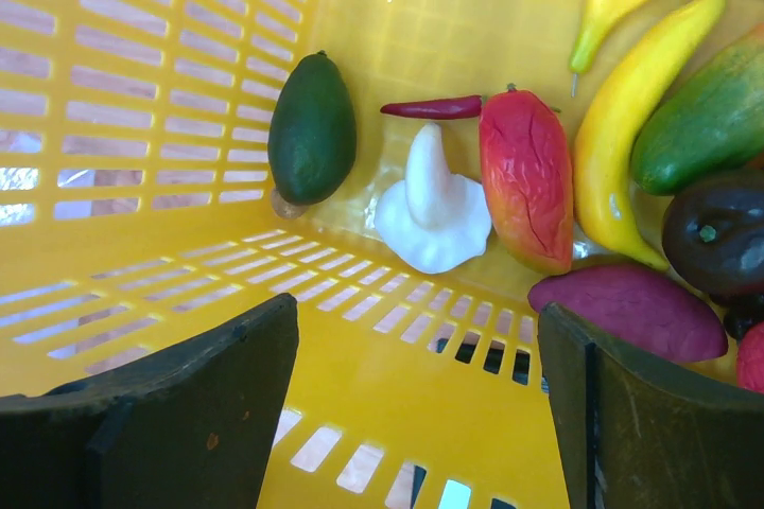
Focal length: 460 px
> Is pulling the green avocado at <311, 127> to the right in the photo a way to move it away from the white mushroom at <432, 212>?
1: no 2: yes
1: no
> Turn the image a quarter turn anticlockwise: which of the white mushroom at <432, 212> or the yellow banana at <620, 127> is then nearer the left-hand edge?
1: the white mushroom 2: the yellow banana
2: the yellow banana
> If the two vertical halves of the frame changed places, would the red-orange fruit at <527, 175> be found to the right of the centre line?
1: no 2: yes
1: no
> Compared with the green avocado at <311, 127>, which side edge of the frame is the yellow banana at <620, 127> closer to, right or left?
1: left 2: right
2: right
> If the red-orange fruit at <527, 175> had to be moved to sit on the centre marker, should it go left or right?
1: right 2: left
2: left
